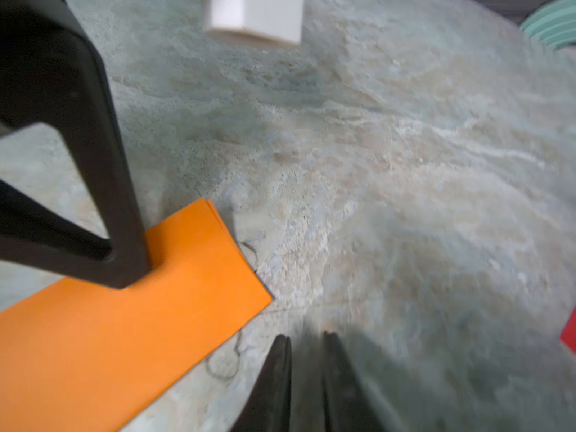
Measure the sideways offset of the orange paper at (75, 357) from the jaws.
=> Left: 8.9cm
